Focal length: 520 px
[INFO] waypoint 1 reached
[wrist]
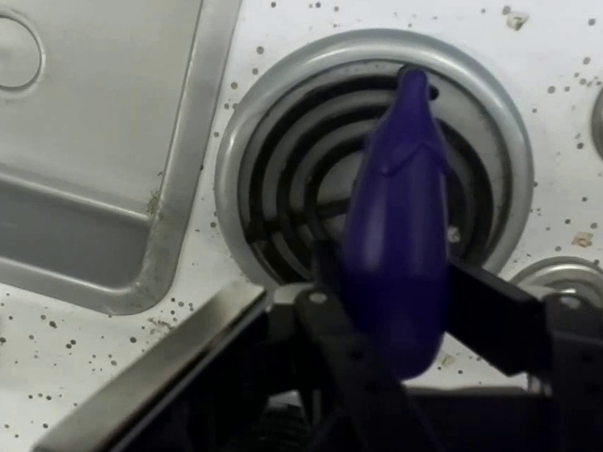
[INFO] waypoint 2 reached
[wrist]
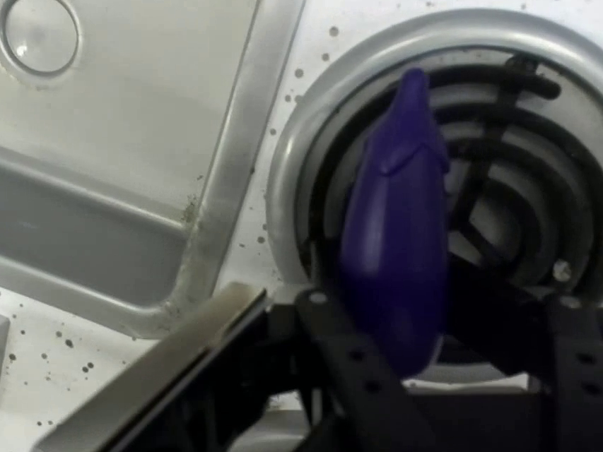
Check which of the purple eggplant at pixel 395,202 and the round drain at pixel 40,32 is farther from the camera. round drain
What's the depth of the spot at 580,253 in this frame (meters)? 0.167
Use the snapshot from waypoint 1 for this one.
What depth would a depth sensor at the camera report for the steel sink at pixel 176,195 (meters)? 0.232
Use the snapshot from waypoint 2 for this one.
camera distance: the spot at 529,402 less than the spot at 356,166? yes
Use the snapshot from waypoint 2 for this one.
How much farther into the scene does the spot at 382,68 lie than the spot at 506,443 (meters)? 0.082
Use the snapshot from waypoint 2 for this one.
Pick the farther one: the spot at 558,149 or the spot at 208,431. spot at 558,149
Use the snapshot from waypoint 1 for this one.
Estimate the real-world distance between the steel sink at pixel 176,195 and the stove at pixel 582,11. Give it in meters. 0.178
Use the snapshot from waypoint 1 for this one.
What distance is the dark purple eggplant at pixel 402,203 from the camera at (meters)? 0.138
